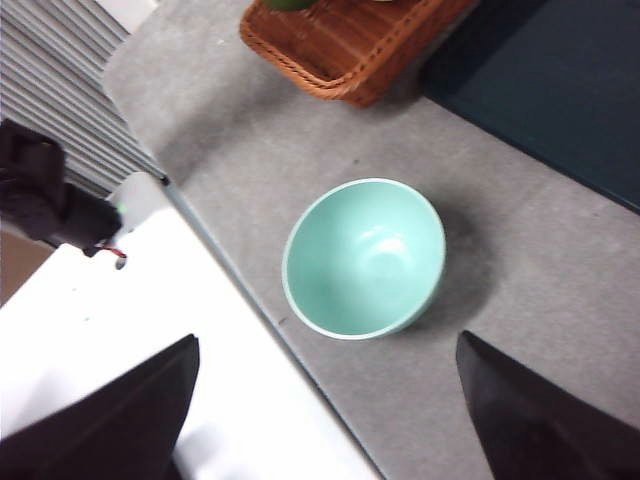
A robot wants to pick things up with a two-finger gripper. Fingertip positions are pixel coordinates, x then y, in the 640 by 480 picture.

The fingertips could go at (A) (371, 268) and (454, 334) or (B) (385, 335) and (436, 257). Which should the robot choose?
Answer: A

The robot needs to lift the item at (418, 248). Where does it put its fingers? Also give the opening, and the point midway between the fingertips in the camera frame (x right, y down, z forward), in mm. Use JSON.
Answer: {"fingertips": [[305, 333], [362, 274]], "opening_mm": 62, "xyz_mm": [5, 49, 339]}

